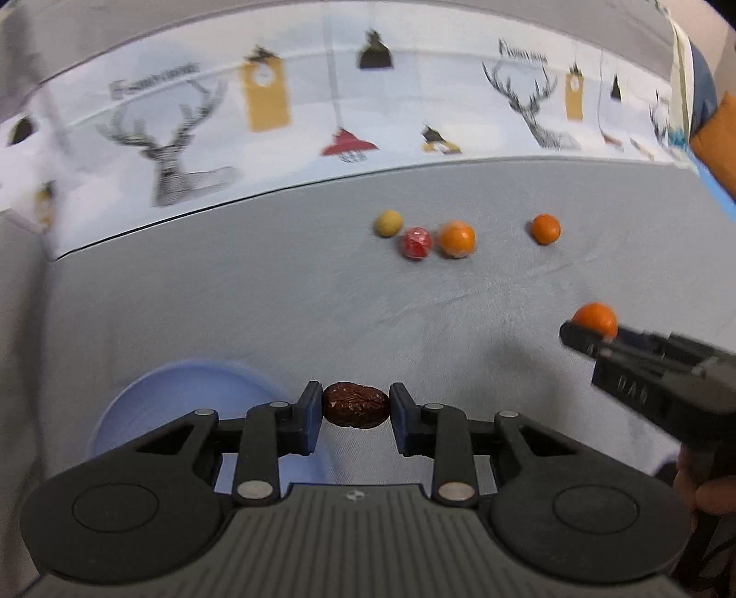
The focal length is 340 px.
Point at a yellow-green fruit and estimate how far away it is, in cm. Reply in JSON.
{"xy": [389, 223], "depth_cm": 34.2}
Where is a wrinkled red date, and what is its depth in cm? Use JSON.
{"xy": [348, 405], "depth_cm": 13.6}
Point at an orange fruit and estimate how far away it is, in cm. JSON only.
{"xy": [456, 237], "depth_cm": 32.3}
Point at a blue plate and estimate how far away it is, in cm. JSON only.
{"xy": [177, 389], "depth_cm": 23.7}
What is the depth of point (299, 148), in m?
0.429
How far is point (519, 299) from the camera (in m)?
0.313
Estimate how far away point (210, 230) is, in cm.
35.2
